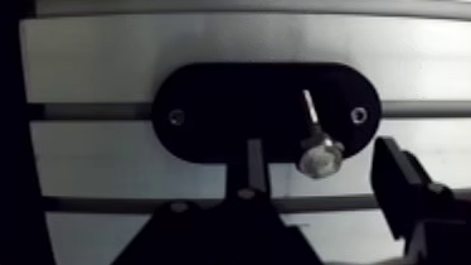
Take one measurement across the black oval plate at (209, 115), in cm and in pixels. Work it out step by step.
Real size ≈ 10.5 cm
Edges: (150, 112), (380, 112)
Size in the image = 380 - 150 = 230 px
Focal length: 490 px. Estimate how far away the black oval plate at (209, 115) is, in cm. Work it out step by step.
Depth = focal length · real size / size in the image = 490 · 10.5 / 230 = 22.4 cm
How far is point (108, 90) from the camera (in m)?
0.219
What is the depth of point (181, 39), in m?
0.214
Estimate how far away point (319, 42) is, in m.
0.217
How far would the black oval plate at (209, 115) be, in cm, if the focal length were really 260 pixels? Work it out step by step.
Depth = focal length · real size / size in the image = 260 · 10.5 / 230 = 11.9 cm
